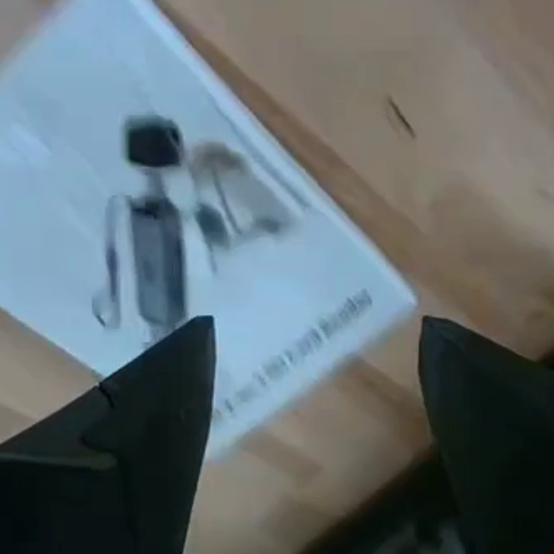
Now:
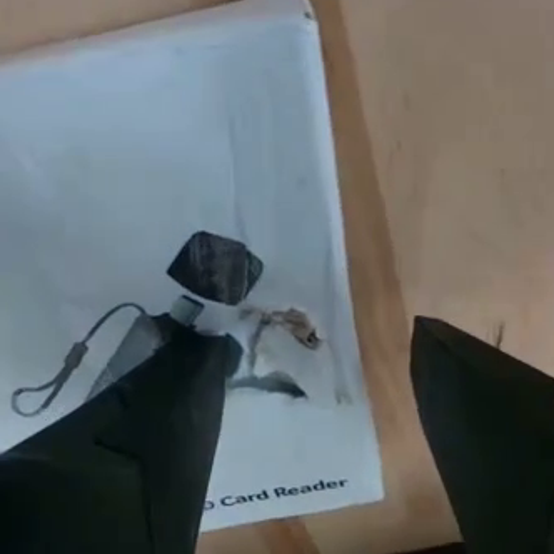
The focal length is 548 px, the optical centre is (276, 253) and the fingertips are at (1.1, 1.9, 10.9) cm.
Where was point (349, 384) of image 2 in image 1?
[300, 187]
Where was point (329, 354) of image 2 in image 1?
[263, 169]
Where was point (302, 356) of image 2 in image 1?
[254, 185]
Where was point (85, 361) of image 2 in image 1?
[120, 262]
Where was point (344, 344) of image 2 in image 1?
[268, 153]
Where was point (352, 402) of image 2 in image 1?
[314, 204]
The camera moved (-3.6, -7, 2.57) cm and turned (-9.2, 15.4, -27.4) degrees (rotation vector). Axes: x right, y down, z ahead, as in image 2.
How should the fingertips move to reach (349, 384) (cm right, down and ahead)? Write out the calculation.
In image 1: (300, 187)
Lens distortion: small
Corrected for the turn = (300, 187) rotated by (9.2, -15.4, 27.4) degrees = (206, 80)
Shift in y = 80 - 384 = -304 px
Pixels from centre = 80 - 253 = -173 px
Depth = (focal length * move down - pixels from centre * move ahead) / shift = (548 * (-7) - (-173) * 2.57) / (-304) = (-3836 - (-444.61)) / (-304) = -3391.39 / (-304) = 11.2 cm
Right of the camera = (x - centre x) * depth / focal length = (349 - 276) * 11.2 / 548 = 1.5 cm
Down from the camera = (y - centre y) * depth / focal length = (384 - 253) * 11.2 / 548 = 2.7 cm
From the fingertips = (right, down, depth) - fingertips = (1.5, 2.7, 11.2) - (1.1, 1.9, 10.9) = (0.4, 0.8, 0.3) cm
Between the fingers? yes
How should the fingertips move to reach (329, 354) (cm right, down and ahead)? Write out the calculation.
In image 1: (263, 169)
Lens distortion: small
Corrected for the turn = (263, 169) rotated by (9.2, -15.4, 27.4) degrees = (179, 42)
Shift in y = 42 - 354 = -312 px
Pixels from centre = 42 - 253 = -211 px
Depth = (focal length * move down - pixels from centre * move ahead) / shift = (548 * (-7) - (-211) * 2.57) / (-312) = (-3836 - (-542.27)) / (-312) = -3293.73 / (-312) = 10.6 cm
Right of the camera = (x - centre x) * depth / focal length = (329 - 276) * 10.6 / 548 = 1.0 cm
Down from the camera = (y - centre y) * depth / focal length = (354 - 253) * 10.6 / 548 = 2.0 cm
From the fingertips = (right, down, depth) - fingertips = (1.0, 2.0, 10.6) - (1.1, 1.9, 10.9) = (-0.1, 0.1, -0.3) cm
Between the fingers? yes
